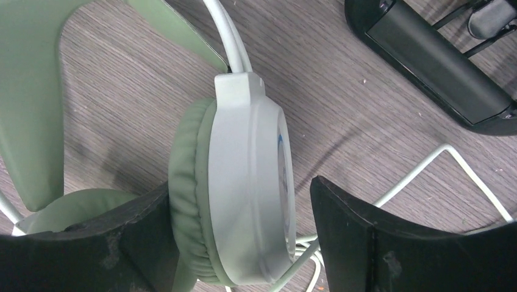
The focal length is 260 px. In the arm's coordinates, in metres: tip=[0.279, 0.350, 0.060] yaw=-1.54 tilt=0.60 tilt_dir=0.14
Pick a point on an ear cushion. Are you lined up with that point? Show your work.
Ear cushion: at (191, 219)
Where the gripper would land if it went straight down: (249, 181)
Gap right in the image ≈ -0.020 m
Gap up in the image ≈ 0.001 m
Image right, in the arm's axes = (cos(yaw), sin(yaw)) = (cos(-1.54), sin(-1.54)) = (0.031, -1.000)
Image up, in the arm's axes = (-sin(yaw), cos(yaw)) = (1.000, 0.031)
Move = gap right · image right + gap up · image up = -0.020 · (0.031, -1.000) + 0.001 · (1.000, 0.031) = (0.000, 0.020) m
Target = tip + move = (0.279, 0.350) + (0.000, 0.020) = (0.279, 0.370) m
Distance to move = √(0.000² + 0.020²) = 0.02000 m
Lined up (within 0.02 m)? 0.02000 ≥ 0.02, so no
